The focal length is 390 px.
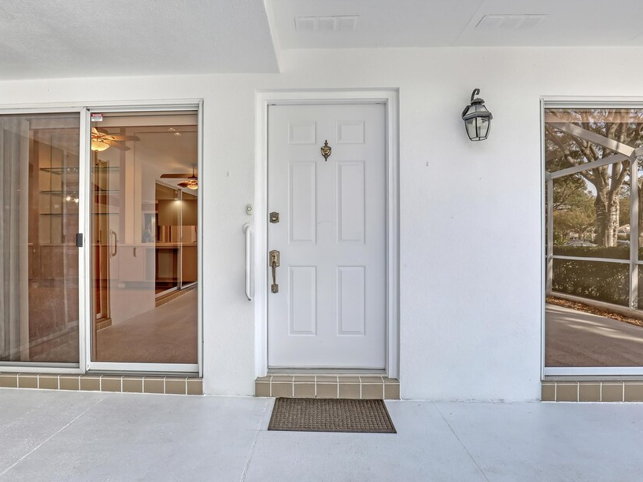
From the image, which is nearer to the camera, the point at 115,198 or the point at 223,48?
the point at 223,48

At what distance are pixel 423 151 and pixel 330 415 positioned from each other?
1.81 metres

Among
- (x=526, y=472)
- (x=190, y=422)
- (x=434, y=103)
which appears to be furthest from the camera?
(x=434, y=103)

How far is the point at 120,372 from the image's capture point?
2.72 m

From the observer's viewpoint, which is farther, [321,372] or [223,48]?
[321,372]

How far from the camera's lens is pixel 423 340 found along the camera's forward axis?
266 centimetres

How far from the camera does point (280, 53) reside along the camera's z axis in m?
2.57

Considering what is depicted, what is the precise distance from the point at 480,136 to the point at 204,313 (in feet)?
7.17

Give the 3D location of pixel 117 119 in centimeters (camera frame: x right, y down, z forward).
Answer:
(-149, -89, 272)

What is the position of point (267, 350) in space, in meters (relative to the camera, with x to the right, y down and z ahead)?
(-0.39, 0.79, 2.78)

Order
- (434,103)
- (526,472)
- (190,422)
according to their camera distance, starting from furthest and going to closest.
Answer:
(434,103) → (190,422) → (526,472)

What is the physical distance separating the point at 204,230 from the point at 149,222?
0.44m

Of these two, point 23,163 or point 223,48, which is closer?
point 223,48

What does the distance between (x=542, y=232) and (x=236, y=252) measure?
2077 mm

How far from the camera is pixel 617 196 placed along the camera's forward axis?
9.14 ft

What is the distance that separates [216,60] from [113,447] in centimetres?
231

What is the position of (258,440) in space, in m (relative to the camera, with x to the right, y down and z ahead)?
(-0.34, 1.07, 2.07)

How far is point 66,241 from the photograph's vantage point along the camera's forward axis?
8.94ft

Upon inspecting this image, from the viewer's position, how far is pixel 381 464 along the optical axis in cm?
188

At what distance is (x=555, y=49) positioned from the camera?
2.67 m

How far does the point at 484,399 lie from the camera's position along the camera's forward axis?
2662 mm

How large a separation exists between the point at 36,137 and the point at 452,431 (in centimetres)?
344

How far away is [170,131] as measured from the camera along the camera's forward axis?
8.95 ft
